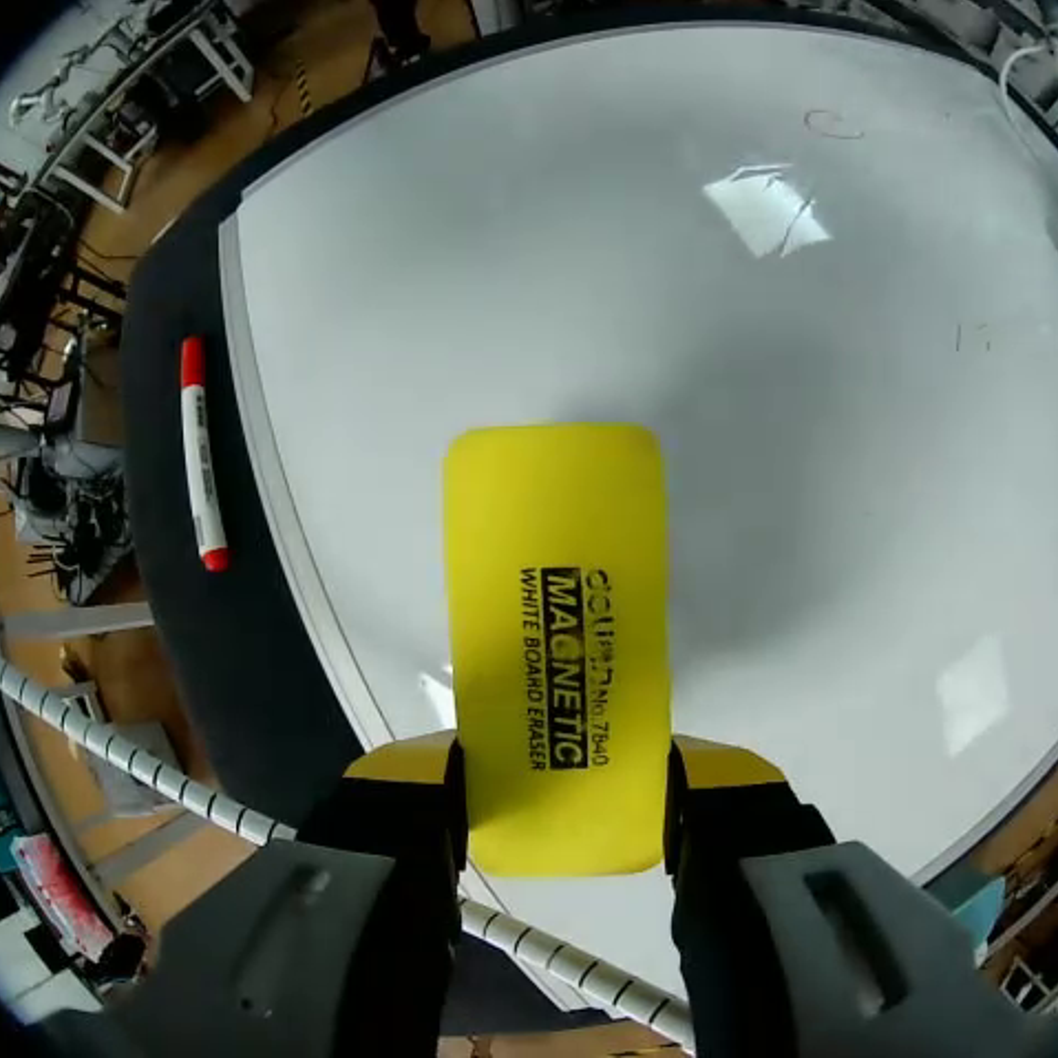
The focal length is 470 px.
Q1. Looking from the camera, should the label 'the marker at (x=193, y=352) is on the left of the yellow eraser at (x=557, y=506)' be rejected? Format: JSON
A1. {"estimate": "no"}

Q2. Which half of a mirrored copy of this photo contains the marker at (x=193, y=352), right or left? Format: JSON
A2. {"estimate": "right"}

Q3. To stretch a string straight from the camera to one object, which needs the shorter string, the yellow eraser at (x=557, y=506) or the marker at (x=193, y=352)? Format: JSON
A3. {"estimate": "the yellow eraser"}

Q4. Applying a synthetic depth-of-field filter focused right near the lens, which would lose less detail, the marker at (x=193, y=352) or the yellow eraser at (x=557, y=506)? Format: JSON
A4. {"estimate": "the yellow eraser"}

